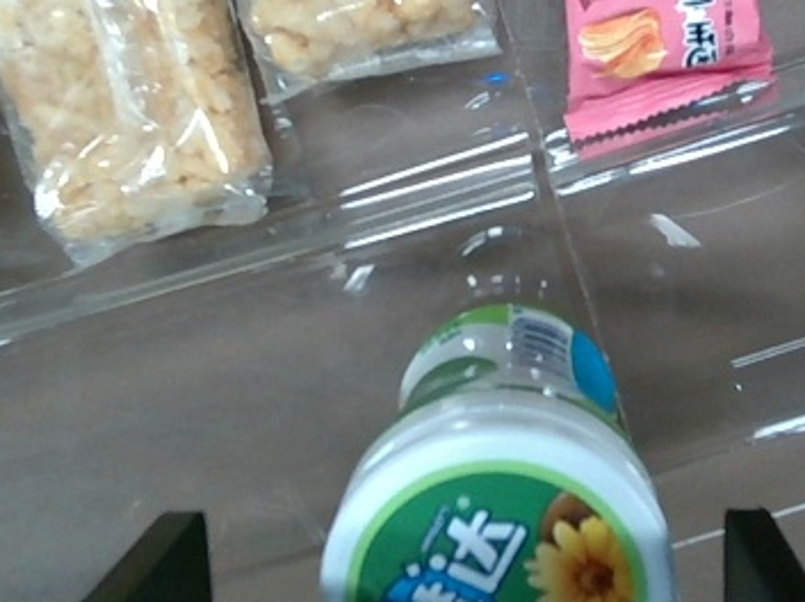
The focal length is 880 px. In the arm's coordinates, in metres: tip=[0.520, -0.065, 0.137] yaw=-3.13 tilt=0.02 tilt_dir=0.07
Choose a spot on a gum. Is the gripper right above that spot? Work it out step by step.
Gum: pixel (498, 591)
Where the gripper would land: (474, 519)
Offset right in the picture ≈ 0.006 m
Offset up in the picture ≈ 0.001 m
Picture right, in the arm's axes = (cos(yaw), sin(yaw)) = (cos(-3.13), sin(-3.13)) = (-1.000, -0.012)
Picture up, in the arm's axes = (-sin(yaw), cos(yaw)) = (0.012, -1.000)
Move = offset right × picture right + offset up × picture up = 0.006 × (-1.000, -0.012) + 0.001 × (0.012, -1.000) = (-0.006, -0.001) m
New position = tip + move = (0.520, -0.065) + (-0.006, -0.001) = (0.514, -0.066) m
Distance to move = √((-0.006)² + (-0.001)²) = 0.006 m
Lined up (within 0.02 m)? 0.006 < 0.02, so yes
